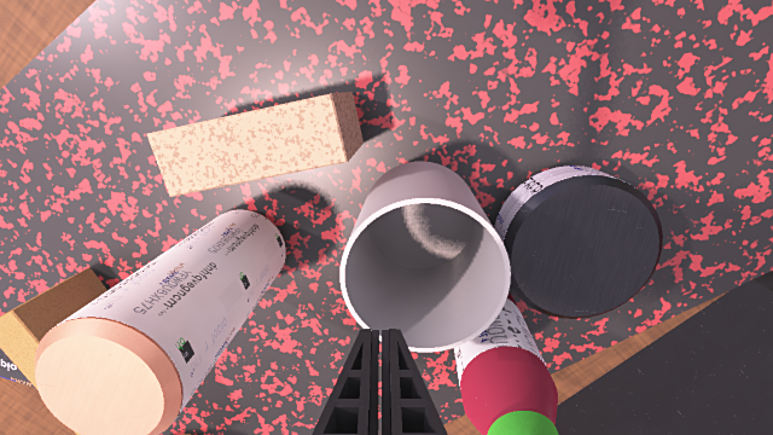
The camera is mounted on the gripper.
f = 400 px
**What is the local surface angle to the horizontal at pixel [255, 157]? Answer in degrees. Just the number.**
0

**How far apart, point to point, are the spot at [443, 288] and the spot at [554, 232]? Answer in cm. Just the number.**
6.7

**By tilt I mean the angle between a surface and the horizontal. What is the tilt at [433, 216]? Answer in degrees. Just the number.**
0

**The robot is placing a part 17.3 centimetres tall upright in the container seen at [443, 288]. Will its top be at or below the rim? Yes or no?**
No.

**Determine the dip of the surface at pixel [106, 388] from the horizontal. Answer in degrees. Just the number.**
0

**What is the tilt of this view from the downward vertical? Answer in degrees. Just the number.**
18

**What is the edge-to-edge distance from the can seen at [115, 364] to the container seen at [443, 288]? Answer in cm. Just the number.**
5.2

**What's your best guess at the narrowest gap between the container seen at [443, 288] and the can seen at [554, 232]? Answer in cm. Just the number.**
1.0

